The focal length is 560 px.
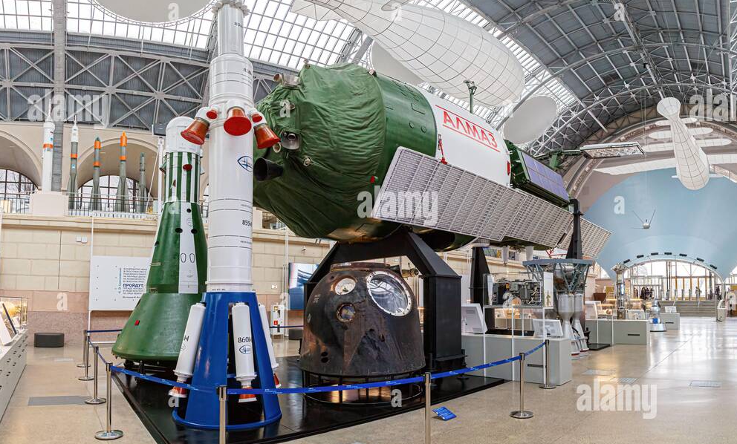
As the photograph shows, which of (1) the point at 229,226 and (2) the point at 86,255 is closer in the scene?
(1) the point at 229,226

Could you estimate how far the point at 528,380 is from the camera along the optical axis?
955cm

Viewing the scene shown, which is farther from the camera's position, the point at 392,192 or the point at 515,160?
the point at 515,160

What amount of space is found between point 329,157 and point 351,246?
245 cm

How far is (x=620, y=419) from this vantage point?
654 cm

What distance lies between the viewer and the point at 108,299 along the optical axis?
58.1ft

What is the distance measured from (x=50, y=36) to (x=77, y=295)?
716 inches

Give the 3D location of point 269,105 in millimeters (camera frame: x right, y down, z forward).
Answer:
(-1469, -1731, 8529)

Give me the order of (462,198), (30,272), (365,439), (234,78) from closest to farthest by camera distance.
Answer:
1. (365,439)
2. (234,78)
3. (462,198)
4. (30,272)

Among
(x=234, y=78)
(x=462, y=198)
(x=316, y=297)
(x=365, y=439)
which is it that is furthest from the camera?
(x=462, y=198)

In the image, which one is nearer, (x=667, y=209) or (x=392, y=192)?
(x=392, y=192)

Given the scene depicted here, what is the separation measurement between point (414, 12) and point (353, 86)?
17.6 feet

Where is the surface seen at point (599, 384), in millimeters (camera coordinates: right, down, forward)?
(3978, 2809, 9369)

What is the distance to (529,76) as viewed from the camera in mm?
36154

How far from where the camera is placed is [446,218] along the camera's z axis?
936cm

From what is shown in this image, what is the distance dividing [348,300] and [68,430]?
357 cm

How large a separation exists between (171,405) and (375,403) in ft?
8.42

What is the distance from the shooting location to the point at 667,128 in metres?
49.1

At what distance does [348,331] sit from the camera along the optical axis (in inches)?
302

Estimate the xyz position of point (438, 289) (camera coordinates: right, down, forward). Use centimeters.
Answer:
(112, 108, 879)

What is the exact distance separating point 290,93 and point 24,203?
1554 cm

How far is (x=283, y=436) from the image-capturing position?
5.76 m

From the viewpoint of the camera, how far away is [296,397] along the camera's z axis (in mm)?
7757
